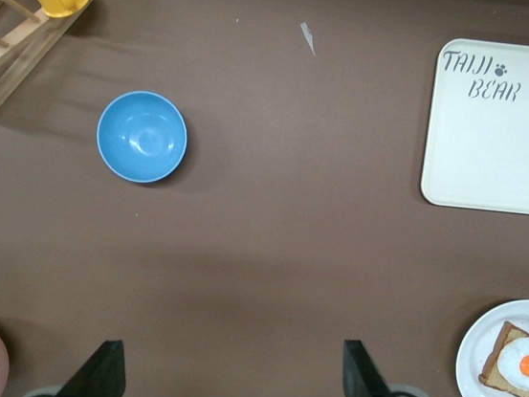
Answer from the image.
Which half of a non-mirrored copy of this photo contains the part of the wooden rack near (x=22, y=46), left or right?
Left
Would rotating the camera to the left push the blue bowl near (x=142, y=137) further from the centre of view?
No
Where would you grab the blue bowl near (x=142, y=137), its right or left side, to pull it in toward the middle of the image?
Right
